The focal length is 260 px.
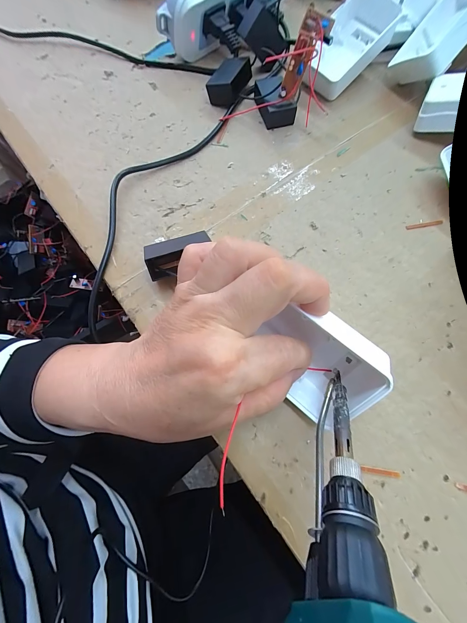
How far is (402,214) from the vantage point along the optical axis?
0.744 feet

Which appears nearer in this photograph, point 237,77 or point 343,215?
point 343,215

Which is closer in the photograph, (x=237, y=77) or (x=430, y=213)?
(x=430, y=213)

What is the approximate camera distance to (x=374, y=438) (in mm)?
168

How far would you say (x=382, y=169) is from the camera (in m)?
0.244

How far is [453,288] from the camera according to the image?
20.3 centimetres

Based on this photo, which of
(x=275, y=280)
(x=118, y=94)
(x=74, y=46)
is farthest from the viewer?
(x=74, y=46)

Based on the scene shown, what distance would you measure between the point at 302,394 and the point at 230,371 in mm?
79

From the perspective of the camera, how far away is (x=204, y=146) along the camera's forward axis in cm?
25.4

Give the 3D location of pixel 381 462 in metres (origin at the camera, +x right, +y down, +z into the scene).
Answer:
(0.092, 0.094, 0.163)

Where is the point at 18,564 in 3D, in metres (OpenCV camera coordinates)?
(-0.152, 0.178, 0.185)

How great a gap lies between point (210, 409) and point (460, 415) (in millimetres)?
170

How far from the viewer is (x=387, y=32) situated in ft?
0.836

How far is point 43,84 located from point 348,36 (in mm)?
333

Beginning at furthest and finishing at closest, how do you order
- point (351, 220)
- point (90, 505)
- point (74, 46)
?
point (74, 46) → point (90, 505) → point (351, 220)

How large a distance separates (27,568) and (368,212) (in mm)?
381

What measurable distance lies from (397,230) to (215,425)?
0.214 meters

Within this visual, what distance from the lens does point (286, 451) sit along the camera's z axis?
166mm

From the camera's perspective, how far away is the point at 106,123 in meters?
0.262

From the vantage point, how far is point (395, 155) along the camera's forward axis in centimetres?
25.0

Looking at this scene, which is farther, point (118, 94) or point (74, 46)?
point (74, 46)

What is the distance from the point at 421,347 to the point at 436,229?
0.355 ft

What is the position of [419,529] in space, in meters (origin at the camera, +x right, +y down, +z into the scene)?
(0.108, 0.126, 0.152)
